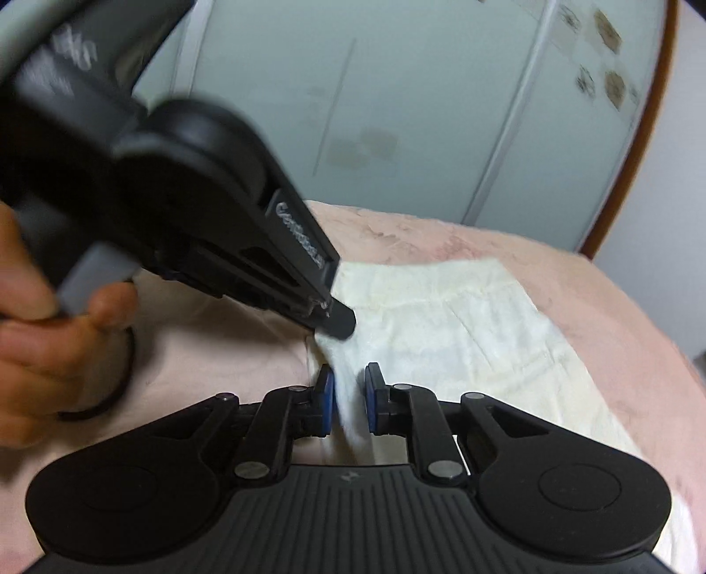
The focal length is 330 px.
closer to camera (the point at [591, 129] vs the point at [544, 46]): point at [544, 46]
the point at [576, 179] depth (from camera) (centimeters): 99.8
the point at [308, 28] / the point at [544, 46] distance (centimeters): 70.4
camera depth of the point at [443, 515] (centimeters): 4.3
